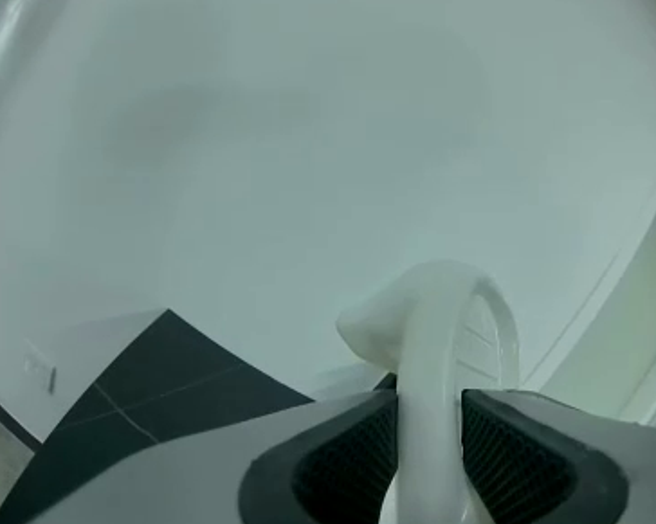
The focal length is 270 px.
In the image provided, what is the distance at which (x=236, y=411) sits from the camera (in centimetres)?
39.8

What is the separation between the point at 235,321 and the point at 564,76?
0.863 metres

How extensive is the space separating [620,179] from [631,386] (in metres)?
1.696

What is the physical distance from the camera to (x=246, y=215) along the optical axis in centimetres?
44.4

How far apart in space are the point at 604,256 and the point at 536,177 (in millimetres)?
383

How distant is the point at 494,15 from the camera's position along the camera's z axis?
1.183 feet

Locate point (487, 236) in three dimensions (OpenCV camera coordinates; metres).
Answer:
(0.310, -0.052, 0.472)

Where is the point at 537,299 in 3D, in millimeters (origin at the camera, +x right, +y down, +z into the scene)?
(493, 96, 516)

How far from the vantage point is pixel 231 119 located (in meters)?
0.408

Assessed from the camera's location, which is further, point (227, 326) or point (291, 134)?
point (227, 326)

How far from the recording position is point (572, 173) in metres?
0.445

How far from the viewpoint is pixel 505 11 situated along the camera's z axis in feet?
1.170

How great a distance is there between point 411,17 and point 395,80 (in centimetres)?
13.2

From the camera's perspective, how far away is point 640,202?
471 mm

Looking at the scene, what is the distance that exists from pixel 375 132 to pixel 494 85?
0.265 meters

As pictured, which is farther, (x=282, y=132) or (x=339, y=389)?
(x=339, y=389)

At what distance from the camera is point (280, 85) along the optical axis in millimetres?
398

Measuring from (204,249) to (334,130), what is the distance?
27.7 cm

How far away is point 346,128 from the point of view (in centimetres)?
41.8

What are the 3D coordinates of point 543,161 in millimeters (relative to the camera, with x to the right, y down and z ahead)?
(443, -227, 436)
